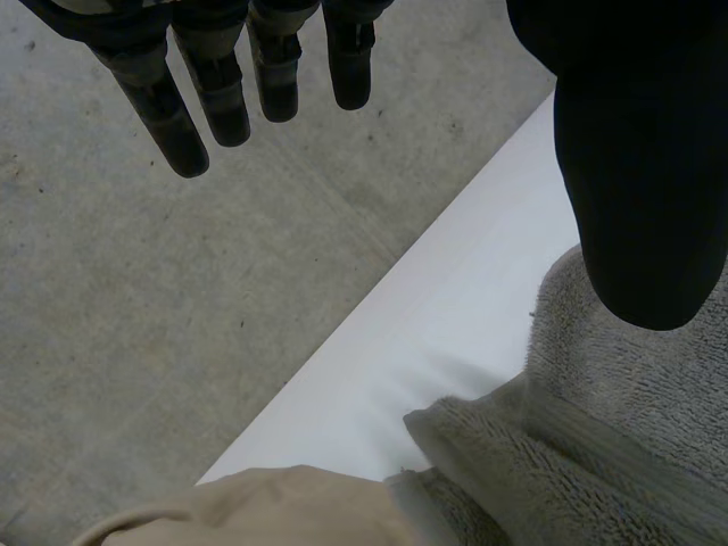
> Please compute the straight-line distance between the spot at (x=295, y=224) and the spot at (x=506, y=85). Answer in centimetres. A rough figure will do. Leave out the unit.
40
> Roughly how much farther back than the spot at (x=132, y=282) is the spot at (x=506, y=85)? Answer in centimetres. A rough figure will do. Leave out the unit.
15
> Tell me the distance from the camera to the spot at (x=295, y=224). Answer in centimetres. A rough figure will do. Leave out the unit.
60
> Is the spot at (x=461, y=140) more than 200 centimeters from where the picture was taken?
no
